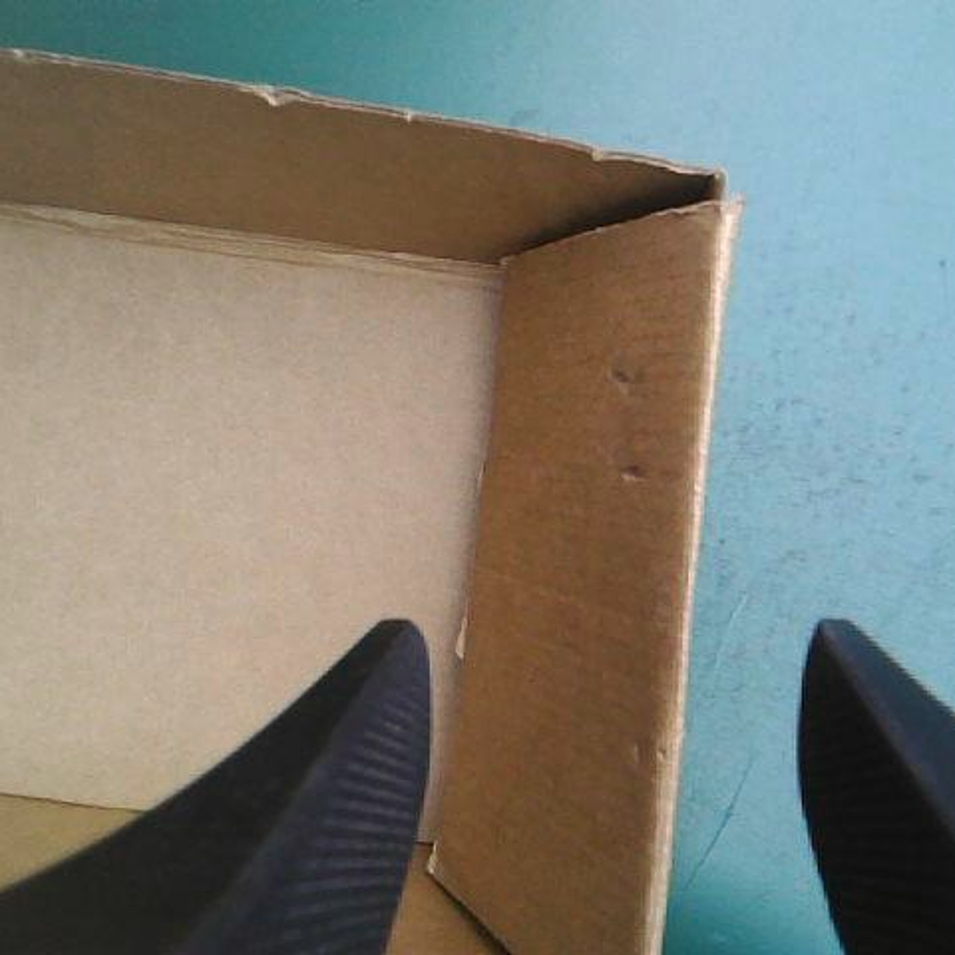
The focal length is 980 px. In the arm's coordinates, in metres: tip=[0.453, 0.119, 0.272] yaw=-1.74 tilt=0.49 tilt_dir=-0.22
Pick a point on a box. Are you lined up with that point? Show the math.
Box: at (327, 367)
Spot straight below the gripper: (584, 610)
Gap right in the image ~ -0.078 m
Gap up in the image ~ 0.070 m
Image right, in the arm's axes = (cos(yaw), sin(yaw)) = (cos(-1.74), sin(-1.74)) = (-0.168, -0.986)
Image up, in the arm's axes = (-sin(yaw), cos(yaw)) = (0.986, -0.168)
Move = gap right * image right + gap up * image up = -0.078 * (-0.168, -0.986) + 0.070 * (0.986, -0.168) = (0.082, 0.065) m
Goal = tip + move = (0.453, 0.119) + (0.082, 0.065) = (0.535, 0.184) m
Distance to move = sqrt(0.082**2 + 0.065**2) = 0.105 m
Lined up (within 0.02 m)? 0.105 >= 0.02, so no
